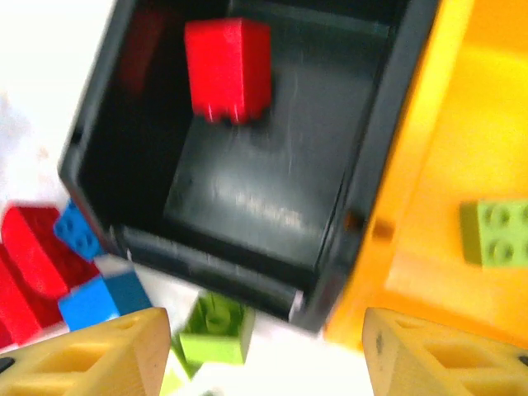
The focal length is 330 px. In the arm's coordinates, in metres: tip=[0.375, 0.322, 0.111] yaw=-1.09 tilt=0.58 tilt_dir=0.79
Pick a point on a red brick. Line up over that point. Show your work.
Red brick: at (227, 67)
Going straight down, the gripper lands at: (287, 293)
Gap right in the picture ~ -0.026 m
Gap up in the picture ~ 0.103 m
Picture right, in the arm's axes = (cos(yaw), sin(yaw)) = (cos(-1.09), sin(-1.09)) = (0.462, -0.887)
Picture up, in the arm's axes = (-sin(yaw), cos(yaw)) = (0.887, 0.462)
Move = gap right * picture right + gap up * picture up = -0.026 * (0.462, -0.887) + 0.103 * (0.887, 0.462) = (0.079, 0.071) m
Goal = tip + move = (0.375, 0.322) + (0.079, 0.071) = (0.454, 0.393) m
Distance to move = sqrt(0.079**2 + 0.071**2) = 0.106 m
Lined up before the move (within 0.02 m)? 0.106 >= 0.02, so no
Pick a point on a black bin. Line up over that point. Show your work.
Black bin: at (247, 207)
Going straight down, the gripper lands at: (287, 293)
Gap right in the picture ~ -0.029 m
Gap up in the picture ~ 0.042 m
Picture right, in the arm's axes = (cos(yaw), sin(yaw)) = (cos(-1.09), sin(-1.09)) = (0.462, -0.887)
Picture up, in the arm's axes = (-sin(yaw), cos(yaw)) = (0.887, 0.462)
Move = gap right * picture right + gap up * picture up = -0.029 * (0.462, -0.887) + 0.042 * (0.887, 0.462) = (0.024, 0.045) m
Goal = tip + move = (0.375, 0.322) + (0.024, 0.045) = (0.399, 0.367) m
Distance to move = sqrt(0.024**2 + 0.045**2) = 0.051 m
Lined up before the move (within 0.02 m)? 0.051 >= 0.02, so no
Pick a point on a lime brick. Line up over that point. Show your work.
Lime brick: at (495, 233)
Going straight down, the gripper lands at: (287, 293)
Gap right in the picture ~ 0.094 m
Gap up in the picture ~ 0.025 m
Picture right, in the arm's axes = (cos(yaw), sin(yaw)) = (cos(-1.09), sin(-1.09)) = (0.462, -0.887)
Picture up, in the arm's axes = (-sin(yaw), cos(yaw)) = (0.887, 0.462)
Move = gap right * picture right + gap up * picture up = 0.094 * (0.462, -0.887) + 0.025 * (0.887, 0.462) = (0.066, -0.072) m
Goal = tip + move = (0.375, 0.322) + (0.066, -0.072) = (0.441, 0.250) m
Distance to move = sqrt(0.066**2 + (-0.072)**2) = 0.098 m
Lined up before the move (within 0.02 m)? 0.098 >= 0.02, so no
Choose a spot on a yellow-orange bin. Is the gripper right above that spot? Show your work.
Yellow-orange bin: at (462, 124)
Going straight down, the gripper lands at: (287, 293)
Gap right in the picture ~ 0.091 m
Gap up in the picture ~ 0.084 m
Picture right, in the arm's axes = (cos(yaw), sin(yaw)) = (cos(-1.09), sin(-1.09)) = (0.462, -0.887)
Picture up, in the arm's axes = (-sin(yaw), cos(yaw)) = (0.887, 0.462)
Move = gap right * picture right + gap up * picture up = 0.091 * (0.462, -0.887) + 0.084 * (0.887, 0.462) = (0.117, -0.042) m
Goal = tip + move = (0.375, 0.322) + (0.117, -0.042) = (0.492, 0.280) m
Distance to move = sqrt(0.117**2 + (-0.042)**2) = 0.124 m
Lined up (within 0.02 m)? 0.124 >= 0.02, so no
